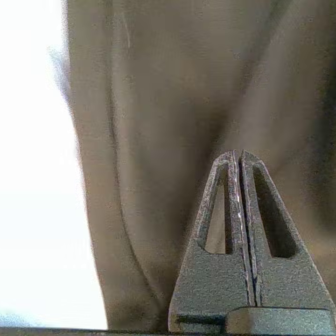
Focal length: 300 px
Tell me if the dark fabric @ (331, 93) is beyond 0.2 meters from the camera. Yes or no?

no

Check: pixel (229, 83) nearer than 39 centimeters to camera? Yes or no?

yes

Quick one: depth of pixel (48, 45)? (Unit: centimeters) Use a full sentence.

In this image, the depth of pixel (48, 45) is roughly 16.8 centimeters.

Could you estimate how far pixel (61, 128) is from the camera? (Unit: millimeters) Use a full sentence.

Pixel (61, 128) lies at roughly 177 millimeters from the camera.

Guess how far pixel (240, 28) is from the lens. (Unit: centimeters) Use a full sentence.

Looking through the camera, pixel (240, 28) is about 15.1 centimeters away.

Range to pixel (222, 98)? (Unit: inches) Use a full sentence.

The camera sees pixel (222, 98) at a depth of 6.3 inches.

